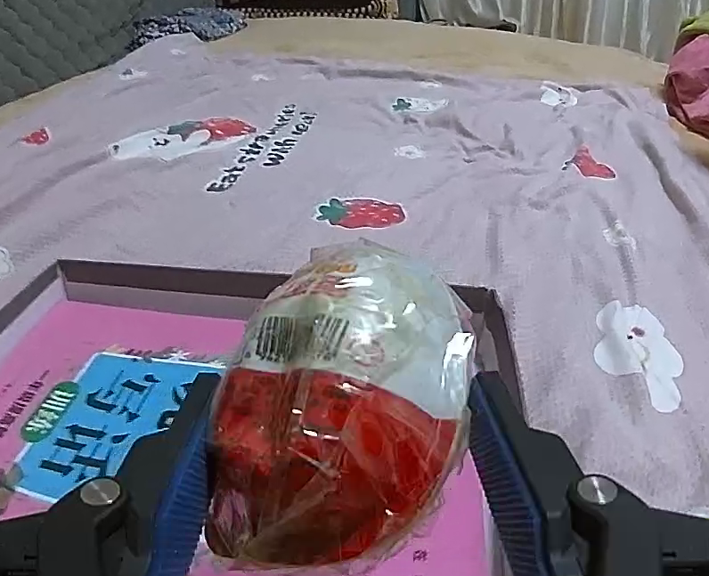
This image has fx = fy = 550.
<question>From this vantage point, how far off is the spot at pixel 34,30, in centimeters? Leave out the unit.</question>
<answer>89.4</answer>
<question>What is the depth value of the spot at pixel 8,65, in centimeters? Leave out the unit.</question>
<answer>84.2</answer>
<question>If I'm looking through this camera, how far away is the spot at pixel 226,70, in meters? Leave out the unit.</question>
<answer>0.872</answer>
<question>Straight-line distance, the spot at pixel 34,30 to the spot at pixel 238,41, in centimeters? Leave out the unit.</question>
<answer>52.2</answer>
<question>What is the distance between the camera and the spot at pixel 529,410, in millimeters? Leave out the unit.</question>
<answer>277</answer>
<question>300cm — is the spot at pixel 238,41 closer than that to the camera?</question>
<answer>Yes.</answer>
